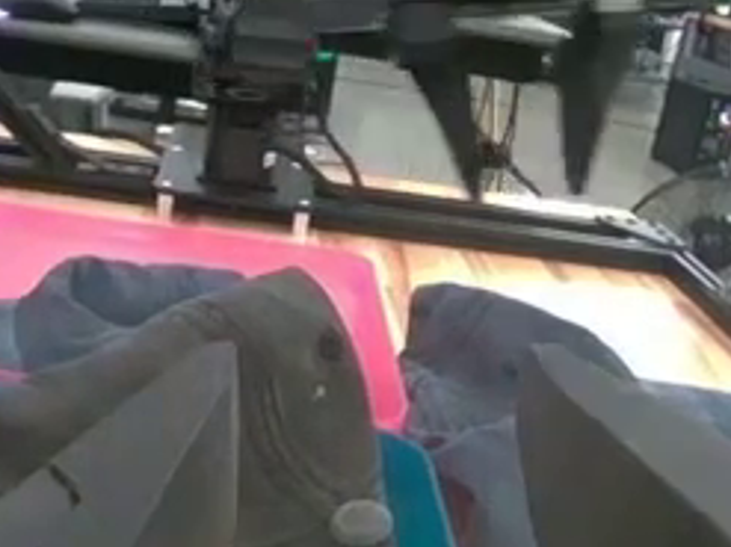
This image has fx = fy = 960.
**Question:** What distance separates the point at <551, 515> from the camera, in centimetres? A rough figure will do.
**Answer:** 10

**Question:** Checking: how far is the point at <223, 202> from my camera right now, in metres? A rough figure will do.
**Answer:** 0.74

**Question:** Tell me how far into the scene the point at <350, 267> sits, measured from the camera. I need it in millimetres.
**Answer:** 553

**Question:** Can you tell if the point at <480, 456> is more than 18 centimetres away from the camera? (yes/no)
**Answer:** Yes.

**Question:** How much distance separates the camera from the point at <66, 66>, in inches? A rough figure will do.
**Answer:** 40

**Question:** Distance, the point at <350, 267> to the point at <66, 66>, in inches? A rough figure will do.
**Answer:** 23

